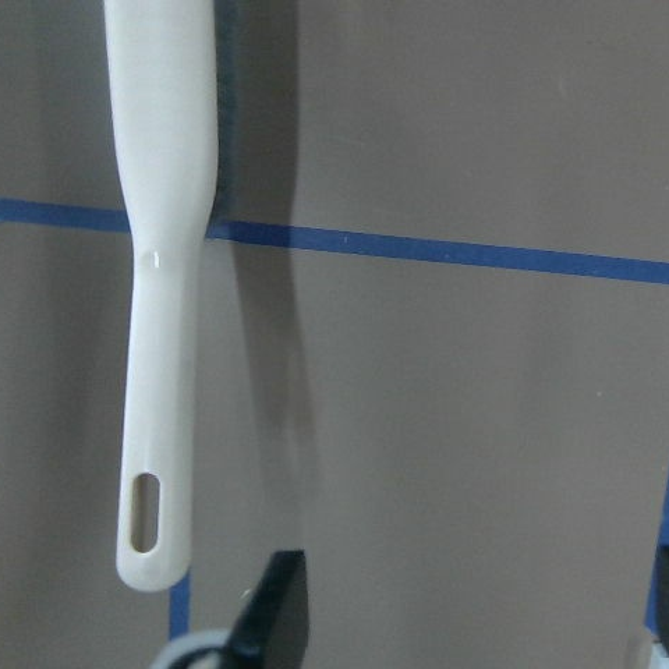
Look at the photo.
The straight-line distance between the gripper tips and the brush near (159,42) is 0.205 m.
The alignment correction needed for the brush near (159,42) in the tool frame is 0.108 m to the left and 0.154 m up.
